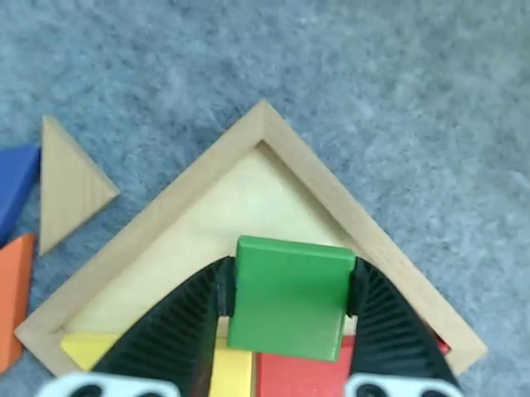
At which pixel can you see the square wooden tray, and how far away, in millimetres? (324, 180), 131 mm
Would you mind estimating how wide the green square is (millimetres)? 35 mm
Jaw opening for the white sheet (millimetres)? white sheet not found
